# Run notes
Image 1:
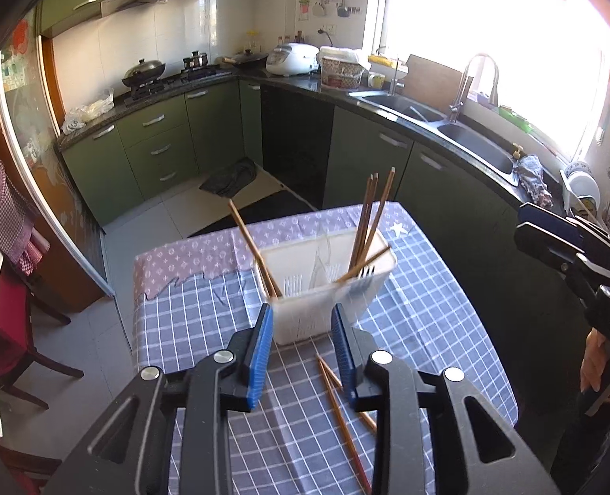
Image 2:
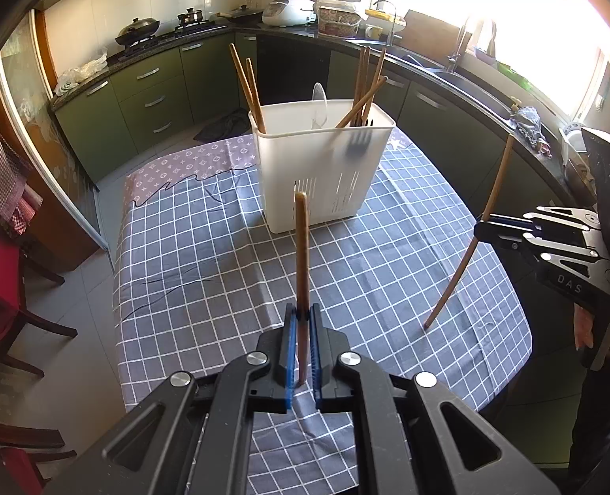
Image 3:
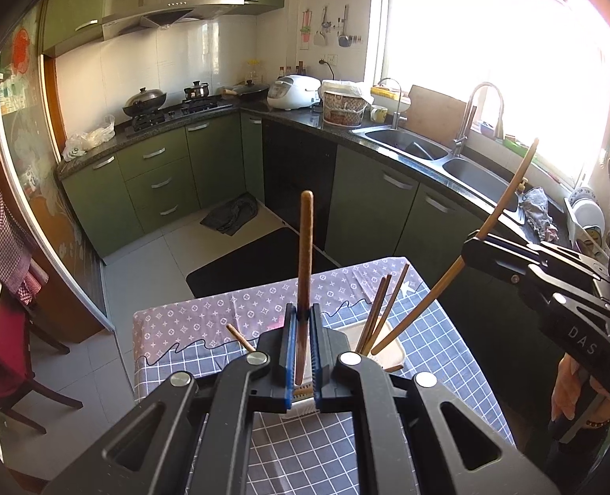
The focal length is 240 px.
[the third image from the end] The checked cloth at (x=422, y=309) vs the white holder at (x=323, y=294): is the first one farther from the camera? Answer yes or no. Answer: yes
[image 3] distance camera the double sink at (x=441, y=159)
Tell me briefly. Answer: Close to 33.5 inches.
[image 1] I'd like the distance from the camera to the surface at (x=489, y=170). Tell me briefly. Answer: Approximately 23.6 inches.
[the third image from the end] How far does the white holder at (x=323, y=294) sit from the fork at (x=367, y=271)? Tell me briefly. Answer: Roughly 2.1 inches.
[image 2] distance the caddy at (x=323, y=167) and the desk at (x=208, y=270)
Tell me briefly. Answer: Close to 7.3 inches.
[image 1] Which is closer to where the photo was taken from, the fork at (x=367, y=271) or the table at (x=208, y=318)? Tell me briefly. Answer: It looks like the fork is nearer.
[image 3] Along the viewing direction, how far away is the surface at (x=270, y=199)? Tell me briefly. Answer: Looks like 65.7 inches.
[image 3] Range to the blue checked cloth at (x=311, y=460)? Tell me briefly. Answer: I'd estimate 9.5 inches.
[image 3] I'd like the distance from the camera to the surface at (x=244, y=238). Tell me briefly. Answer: That's 63.6 inches.
